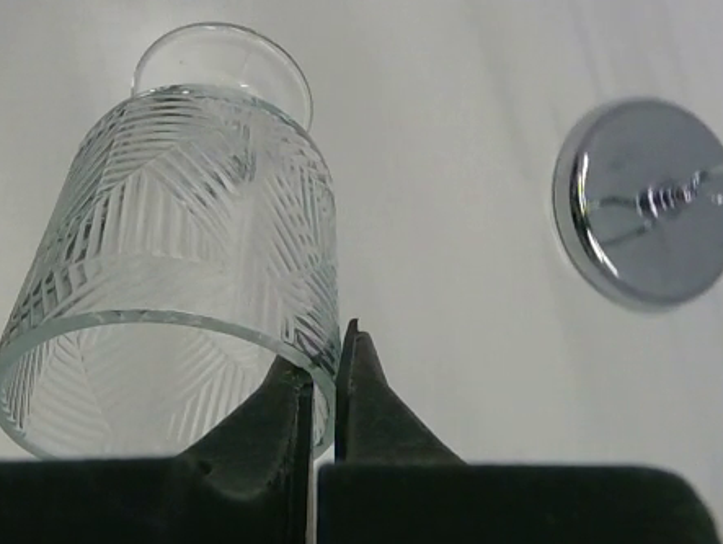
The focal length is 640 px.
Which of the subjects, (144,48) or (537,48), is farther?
(537,48)

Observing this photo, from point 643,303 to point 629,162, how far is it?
0.315 ft

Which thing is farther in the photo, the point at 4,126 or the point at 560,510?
the point at 4,126

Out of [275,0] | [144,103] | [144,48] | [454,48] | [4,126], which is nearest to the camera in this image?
[144,103]

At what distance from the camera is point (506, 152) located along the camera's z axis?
420 mm

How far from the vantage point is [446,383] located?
1.299 feet

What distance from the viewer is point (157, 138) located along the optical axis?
5.36 inches

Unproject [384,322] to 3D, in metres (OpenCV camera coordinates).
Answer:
(0.014, 0.030, 0.386)

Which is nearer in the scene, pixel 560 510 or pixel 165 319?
pixel 560 510

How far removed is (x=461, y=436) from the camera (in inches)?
15.58

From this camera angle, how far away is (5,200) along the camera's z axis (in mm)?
329

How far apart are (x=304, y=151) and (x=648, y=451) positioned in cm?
38.6

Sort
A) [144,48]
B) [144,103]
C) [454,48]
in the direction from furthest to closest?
[454,48] → [144,48] → [144,103]

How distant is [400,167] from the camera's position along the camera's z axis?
39.7cm

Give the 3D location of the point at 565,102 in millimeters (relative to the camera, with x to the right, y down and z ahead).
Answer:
(140, -117, 438)

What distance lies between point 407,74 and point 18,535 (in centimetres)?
39.9

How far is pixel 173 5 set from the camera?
1.188ft

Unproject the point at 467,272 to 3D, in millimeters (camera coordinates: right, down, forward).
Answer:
(67, 0, 406)

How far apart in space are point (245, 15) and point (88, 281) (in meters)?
0.304

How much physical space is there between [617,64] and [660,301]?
17.1 cm

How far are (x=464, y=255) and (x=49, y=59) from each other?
0.263 m

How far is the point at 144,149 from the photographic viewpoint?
13.4cm

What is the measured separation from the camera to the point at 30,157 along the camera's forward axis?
33.4cm
